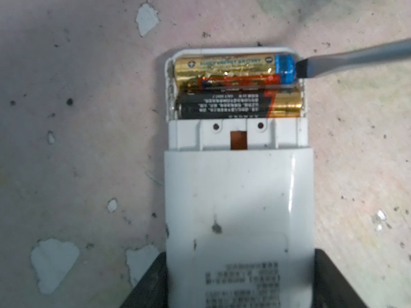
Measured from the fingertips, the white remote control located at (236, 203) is 2.7 centimeters away.
